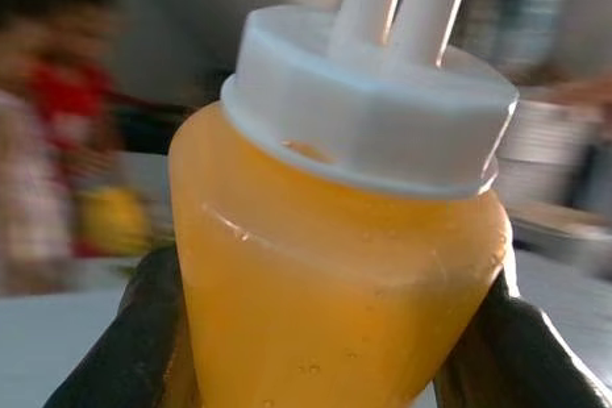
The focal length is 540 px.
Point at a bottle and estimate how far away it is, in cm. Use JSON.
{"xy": [344, 227], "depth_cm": 6.1}
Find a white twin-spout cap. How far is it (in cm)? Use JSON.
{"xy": [402, 115], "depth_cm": 5.7}
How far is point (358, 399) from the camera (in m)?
0.073
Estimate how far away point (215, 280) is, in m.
0.064
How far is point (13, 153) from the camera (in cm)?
87.9
